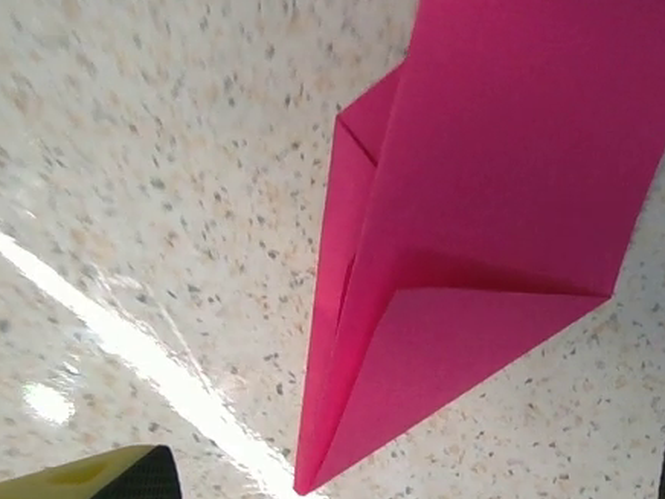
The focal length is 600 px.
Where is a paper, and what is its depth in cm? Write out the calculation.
Location: (493, 167)
Endpoints: (330, 174), (614, 286)
Span in the image = √((614 - 330)² + (286 - 174)²) = 305 px
Real span ≈ 10.7 cm
Distance = focal length × real span / span in the image = 600 × 10.7 / 305 = 21.0 cm
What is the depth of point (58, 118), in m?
0.201
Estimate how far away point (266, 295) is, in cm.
20.7
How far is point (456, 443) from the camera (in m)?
0.212
